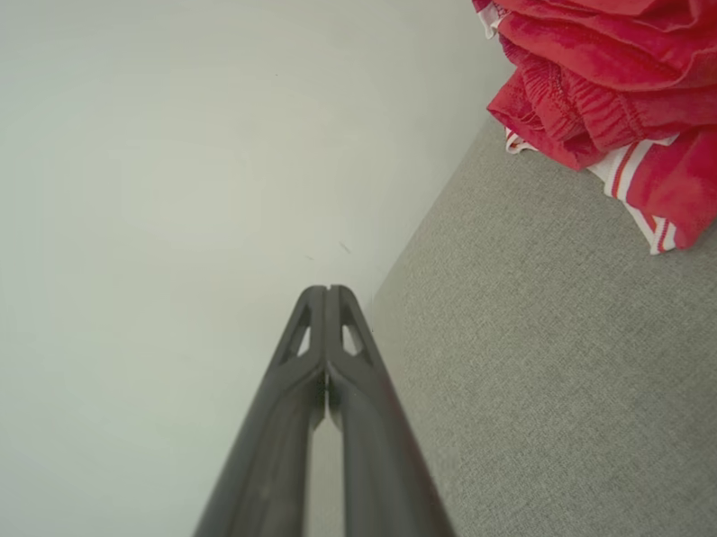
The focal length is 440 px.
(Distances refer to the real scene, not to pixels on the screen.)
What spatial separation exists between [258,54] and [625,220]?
1.253ft

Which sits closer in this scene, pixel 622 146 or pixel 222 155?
pixel 622 146

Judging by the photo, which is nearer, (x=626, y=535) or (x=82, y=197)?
(x=626, y=535)

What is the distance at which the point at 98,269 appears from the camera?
545mm

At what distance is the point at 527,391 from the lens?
8.99 inches

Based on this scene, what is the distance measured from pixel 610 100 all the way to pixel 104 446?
2.725 feet

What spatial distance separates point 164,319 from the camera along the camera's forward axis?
59.8 centimetres

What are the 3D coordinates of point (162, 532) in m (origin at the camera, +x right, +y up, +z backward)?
(-0.386, -0.518, -0.858)

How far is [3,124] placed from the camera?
0.435m

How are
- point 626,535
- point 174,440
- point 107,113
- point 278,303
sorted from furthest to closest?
point 174,440
point 278,303
point 107,113
point 626,535

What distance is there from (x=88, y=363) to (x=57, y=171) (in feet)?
0.961

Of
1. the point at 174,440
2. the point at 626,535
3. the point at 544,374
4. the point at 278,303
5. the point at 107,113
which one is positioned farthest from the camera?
the point at 174,440

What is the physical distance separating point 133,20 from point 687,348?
1.643 feet

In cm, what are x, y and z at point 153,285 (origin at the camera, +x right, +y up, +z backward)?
(-27.0, -2.3, -56.9)

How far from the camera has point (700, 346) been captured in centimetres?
16.7

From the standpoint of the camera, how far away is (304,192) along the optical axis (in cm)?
53.0

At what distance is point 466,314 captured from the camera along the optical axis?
0.298 m

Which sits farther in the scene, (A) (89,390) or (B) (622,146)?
(A) (89,390)

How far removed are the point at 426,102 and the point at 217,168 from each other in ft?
0.819

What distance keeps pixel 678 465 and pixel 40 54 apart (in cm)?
57.1

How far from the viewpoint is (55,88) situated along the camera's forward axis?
42.8 cm

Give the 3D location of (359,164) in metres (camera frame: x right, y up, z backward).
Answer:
(0.000, 0.124, -0.521)

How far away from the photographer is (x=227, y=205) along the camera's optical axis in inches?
20.66
